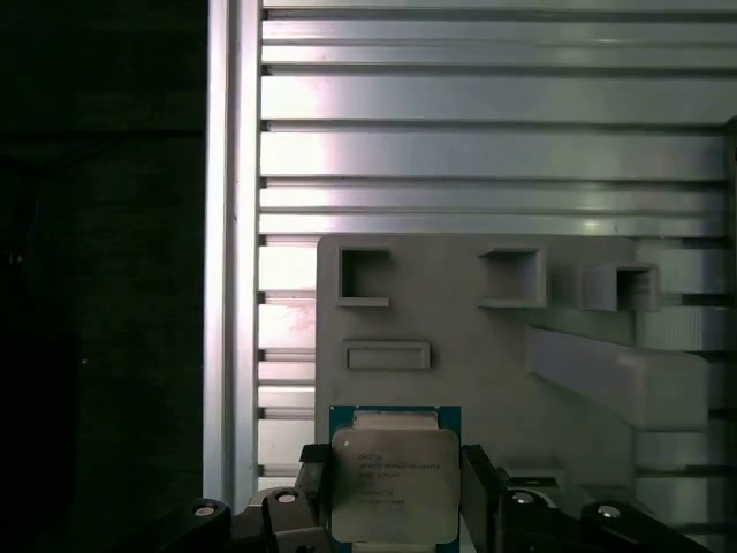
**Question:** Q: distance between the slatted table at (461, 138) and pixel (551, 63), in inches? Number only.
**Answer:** 3.3

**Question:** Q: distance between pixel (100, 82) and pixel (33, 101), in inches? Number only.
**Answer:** 7.1

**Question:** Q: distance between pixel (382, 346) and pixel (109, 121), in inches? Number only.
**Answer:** 46.5

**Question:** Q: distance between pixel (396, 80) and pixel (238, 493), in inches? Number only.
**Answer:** 12.1

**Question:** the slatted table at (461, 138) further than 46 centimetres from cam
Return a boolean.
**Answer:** False

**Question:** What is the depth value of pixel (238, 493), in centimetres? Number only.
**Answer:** 31.4

